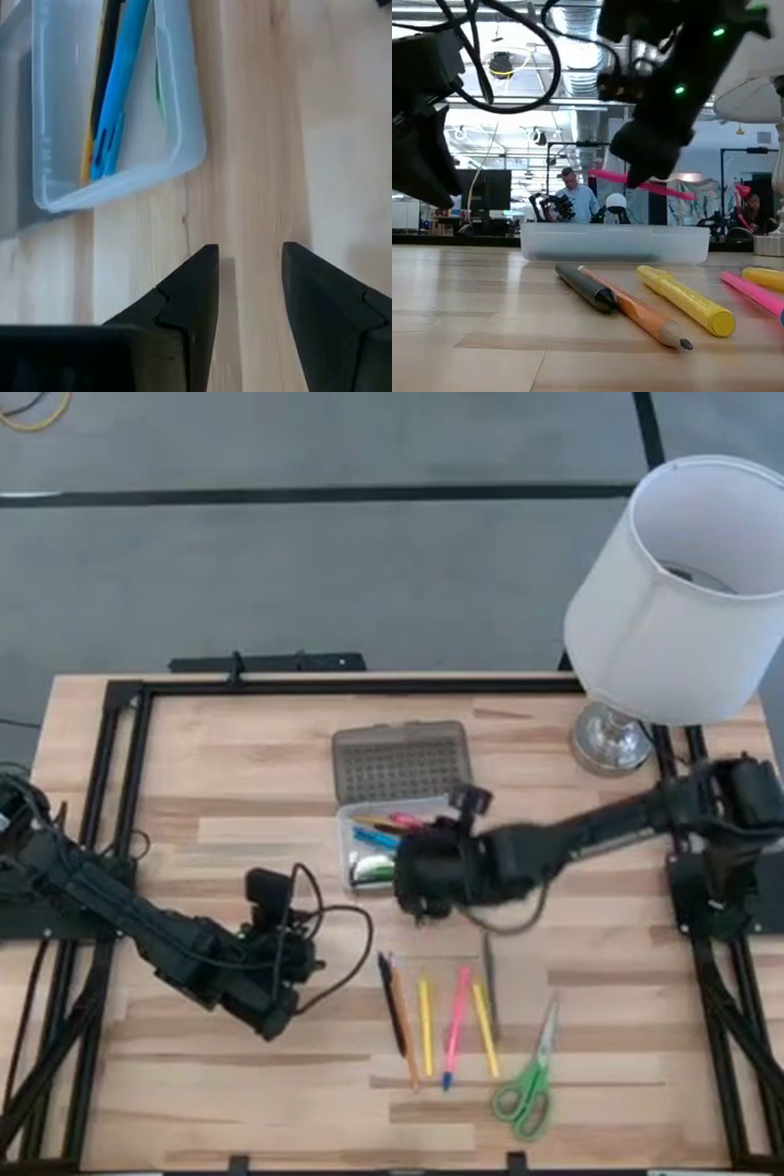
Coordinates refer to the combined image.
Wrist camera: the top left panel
The box located at 185,141 lies roughly 8.7 cm from the fingertips.
